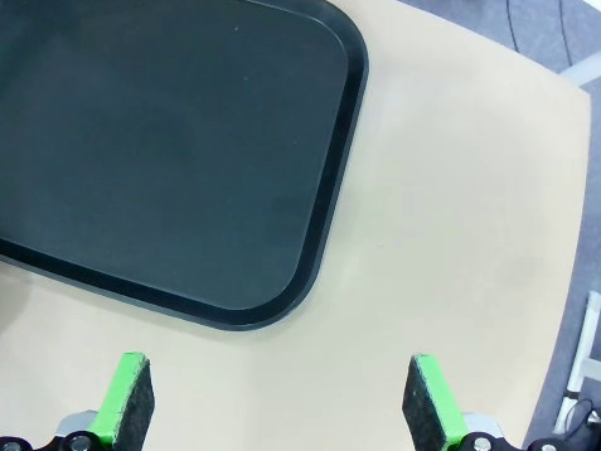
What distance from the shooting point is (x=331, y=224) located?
13.50 inches

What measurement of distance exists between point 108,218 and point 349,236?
0.181 metres

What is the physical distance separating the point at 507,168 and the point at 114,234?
1.070 feet

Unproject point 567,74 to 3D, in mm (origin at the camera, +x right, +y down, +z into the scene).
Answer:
(536, -300, 765)

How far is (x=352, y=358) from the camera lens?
338 mm

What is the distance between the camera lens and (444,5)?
1.339 meters

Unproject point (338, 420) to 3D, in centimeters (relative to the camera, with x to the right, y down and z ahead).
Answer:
(3.1, 15.3, 33.4)

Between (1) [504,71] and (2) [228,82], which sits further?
(1) [504,71]

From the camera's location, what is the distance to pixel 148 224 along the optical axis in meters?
0.320

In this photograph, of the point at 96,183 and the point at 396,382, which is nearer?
the point at 96,183

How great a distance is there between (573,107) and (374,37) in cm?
21.3

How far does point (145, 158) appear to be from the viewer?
322 mm

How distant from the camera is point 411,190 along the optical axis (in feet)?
1.156

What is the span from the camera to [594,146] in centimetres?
137.3

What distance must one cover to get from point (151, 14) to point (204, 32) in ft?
0.159

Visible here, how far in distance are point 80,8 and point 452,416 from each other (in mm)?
389

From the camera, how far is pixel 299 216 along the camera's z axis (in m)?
0.335

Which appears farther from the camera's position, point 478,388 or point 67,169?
point 478,388

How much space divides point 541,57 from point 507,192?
133.8cm

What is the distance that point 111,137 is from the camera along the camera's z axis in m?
0.320

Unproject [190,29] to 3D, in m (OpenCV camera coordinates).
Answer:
(-0.086, -0.157, 0.333)
